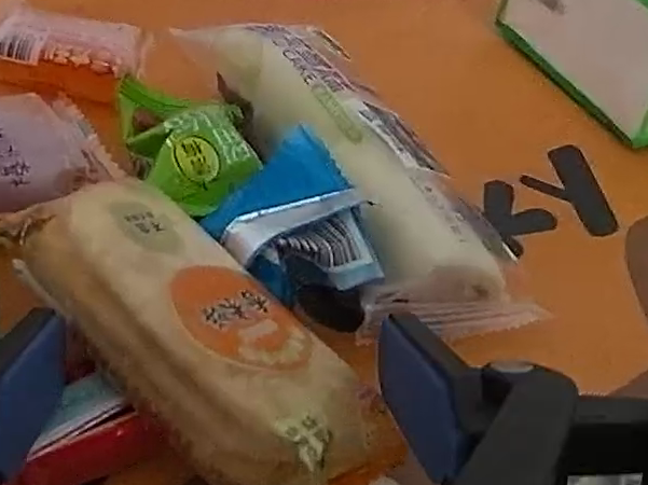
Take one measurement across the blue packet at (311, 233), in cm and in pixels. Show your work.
Real span ≈ 3.7 cm
Edge pixels: (254, 176), (363, 285)
Span in the image = √((363 − 254)² + (285 − 176)²) = 154 px
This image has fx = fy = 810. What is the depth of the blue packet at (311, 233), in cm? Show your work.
Distance from the camera = focal length × real span / span in the image = 810 × 3.7 / 154 = 19.5 cm
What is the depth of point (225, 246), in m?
0.179
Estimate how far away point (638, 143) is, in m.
0.289
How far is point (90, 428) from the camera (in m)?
0.151
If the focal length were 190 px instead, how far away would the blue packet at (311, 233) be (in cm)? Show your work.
Distance from the camera = focal length × real span / span in the image = 190 × 3.7 / 154 = 4.6 cm
